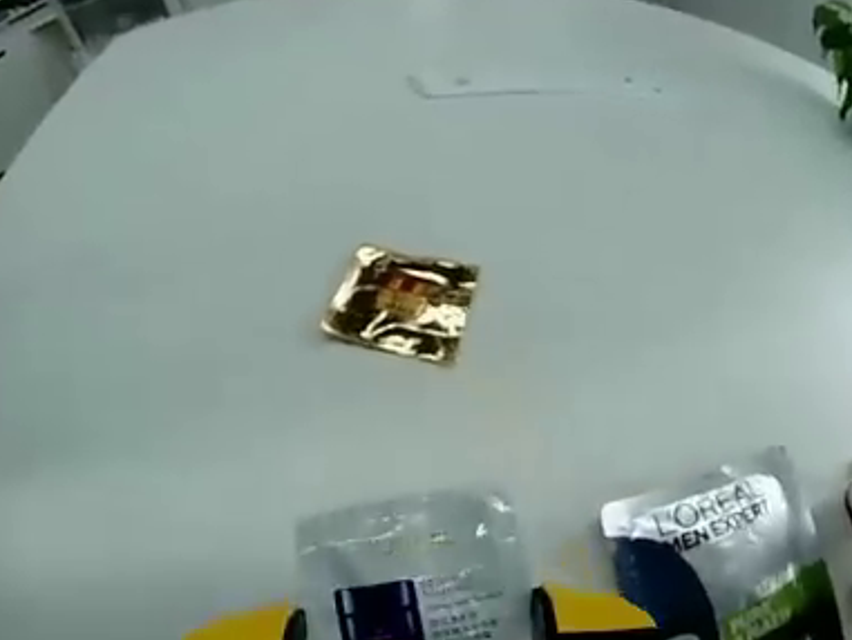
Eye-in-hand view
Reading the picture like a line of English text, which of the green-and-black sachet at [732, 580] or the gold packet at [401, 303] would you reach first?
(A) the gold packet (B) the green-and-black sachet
(A) the gold packet
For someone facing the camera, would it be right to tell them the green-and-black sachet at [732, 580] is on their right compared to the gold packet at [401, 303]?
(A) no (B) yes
(A) no
